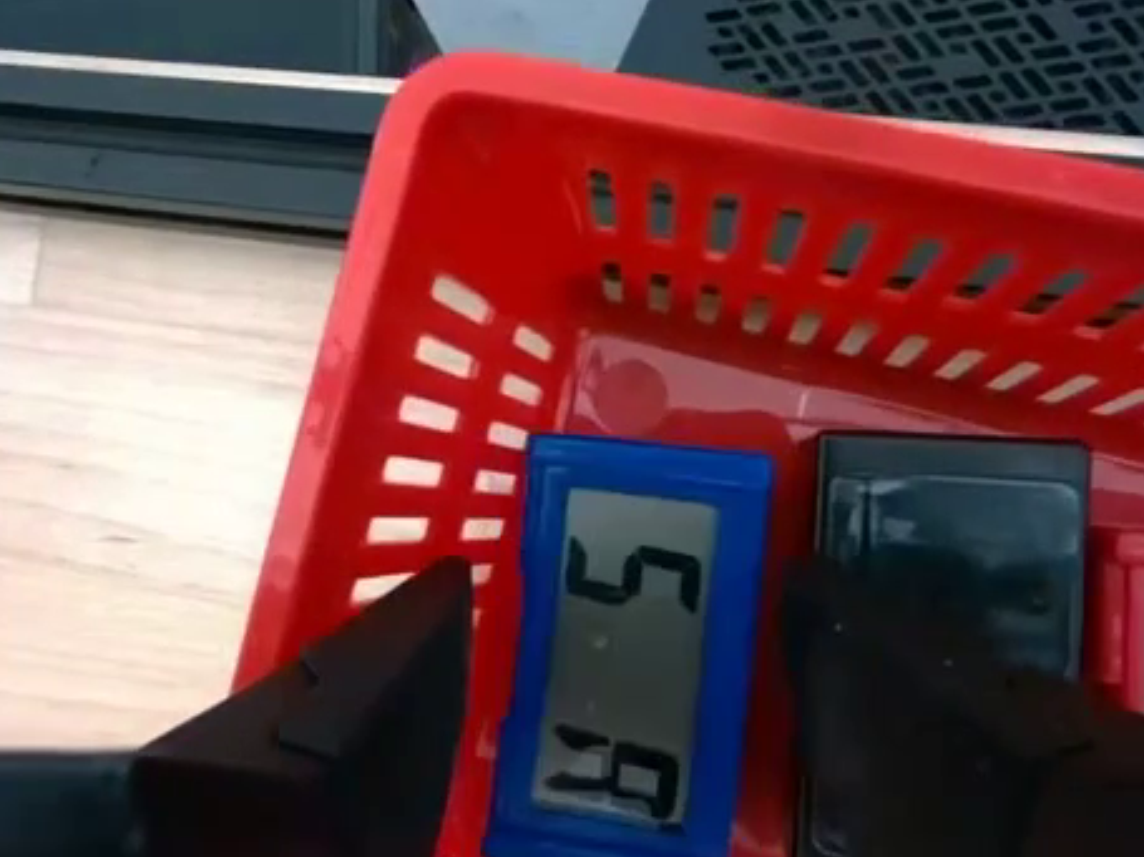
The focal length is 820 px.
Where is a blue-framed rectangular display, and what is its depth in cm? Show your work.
Location: (629, 664)
Opposite edges: (518, 653), (752, 680)
Size in pixels = √((752 - 518)² + (680 - 653)²) = 236 px
Real size ≈ 3.0 cm
Distance = focal length × real size / size in pixels = 820 × 3.0 / 236 = 10.4 cm
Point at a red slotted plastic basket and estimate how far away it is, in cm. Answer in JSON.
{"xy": [494, 370], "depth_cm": 11.6}
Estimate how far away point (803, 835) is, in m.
0.108
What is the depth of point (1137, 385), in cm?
10.7
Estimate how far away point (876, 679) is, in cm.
8.0
